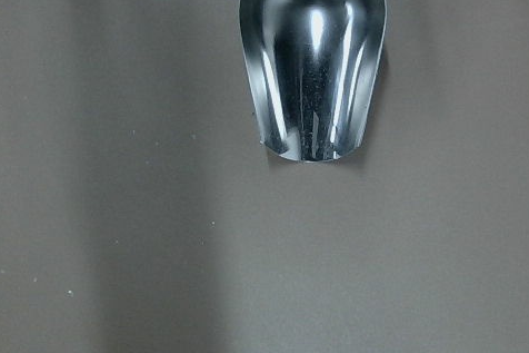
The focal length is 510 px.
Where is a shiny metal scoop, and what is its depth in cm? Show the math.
Pixel: (311, 6)
Endpoints: (240, 21), (385, 21)
Apparent size = 385 - 240 = 145 px
Actual size: about 9.4 cm
Depth = focal length * actual size / apparent size = 510 * 9.4 / 145 = 33.1 cm
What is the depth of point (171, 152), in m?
0.37
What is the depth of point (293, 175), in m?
0.37
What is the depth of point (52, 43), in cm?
37.0
